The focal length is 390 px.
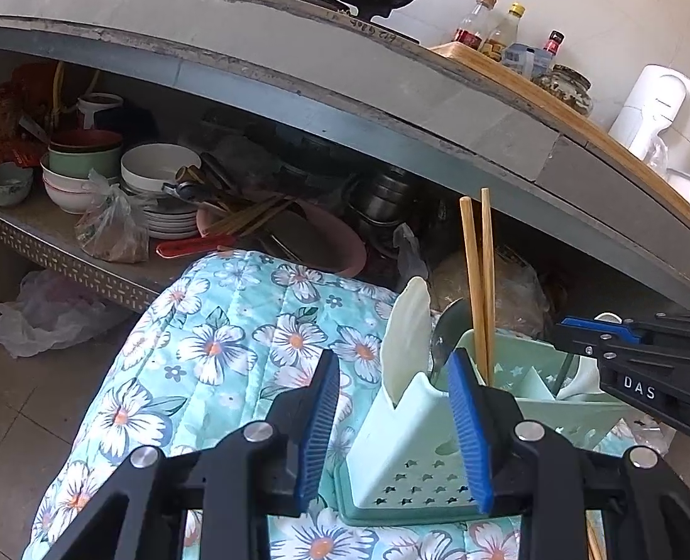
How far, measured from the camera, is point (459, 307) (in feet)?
0.776

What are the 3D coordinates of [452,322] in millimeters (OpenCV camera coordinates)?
(68, 27, 239)

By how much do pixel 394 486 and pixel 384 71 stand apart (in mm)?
311

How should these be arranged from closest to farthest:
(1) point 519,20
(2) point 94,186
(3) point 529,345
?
(3) point 529,345 → (2) point 94,186 → (1) point 519,20

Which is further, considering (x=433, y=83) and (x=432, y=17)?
(x=432, y=17)

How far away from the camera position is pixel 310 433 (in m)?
0.084

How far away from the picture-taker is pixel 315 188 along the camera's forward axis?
0.780 meters

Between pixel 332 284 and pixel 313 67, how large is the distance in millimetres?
237

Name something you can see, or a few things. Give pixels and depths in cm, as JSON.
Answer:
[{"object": "pale green utensil holder", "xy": [411, 450], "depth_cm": 19.4}, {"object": "floral quilt", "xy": [292, 343], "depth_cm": 35.2}, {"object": "concrete kitchen counter", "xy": [242, 54], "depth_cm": 28.4}]

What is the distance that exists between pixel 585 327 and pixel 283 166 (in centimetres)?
64.5

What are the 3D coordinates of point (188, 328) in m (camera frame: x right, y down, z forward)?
(-0.141, 0.044, 0.326)

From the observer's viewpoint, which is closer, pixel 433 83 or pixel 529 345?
pixel 529 345

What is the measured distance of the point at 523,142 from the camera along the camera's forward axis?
30.9 cm

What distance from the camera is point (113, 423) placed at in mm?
228

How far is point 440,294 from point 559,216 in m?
0.275

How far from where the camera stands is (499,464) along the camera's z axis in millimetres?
66

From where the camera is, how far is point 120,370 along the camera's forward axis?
0.278 m

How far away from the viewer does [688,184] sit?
16.15 inches
